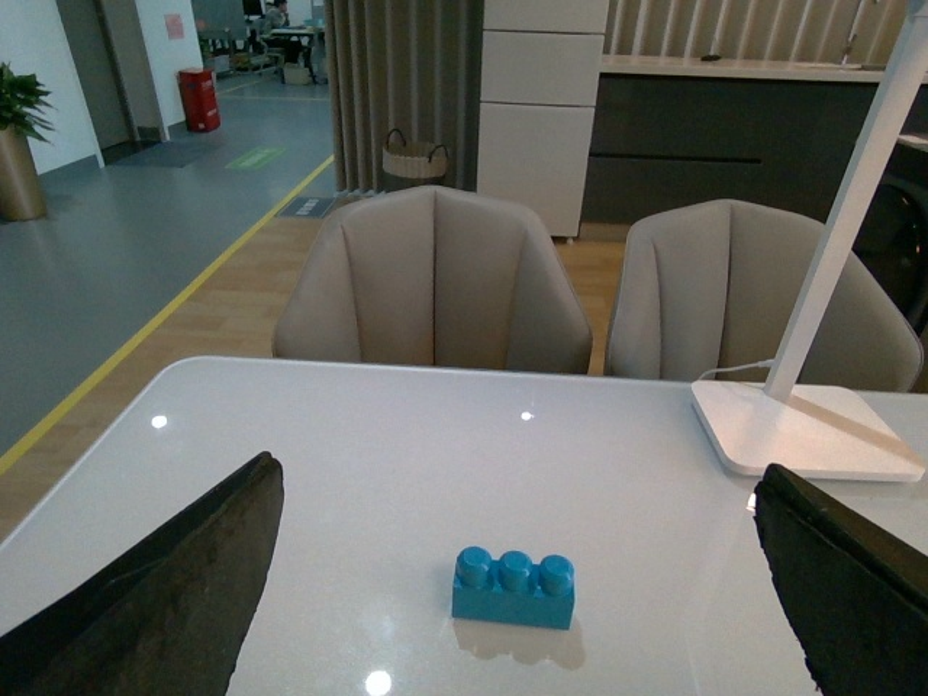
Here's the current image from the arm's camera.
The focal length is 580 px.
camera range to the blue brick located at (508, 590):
0.446 meters
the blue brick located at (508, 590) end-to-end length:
0.092 meters
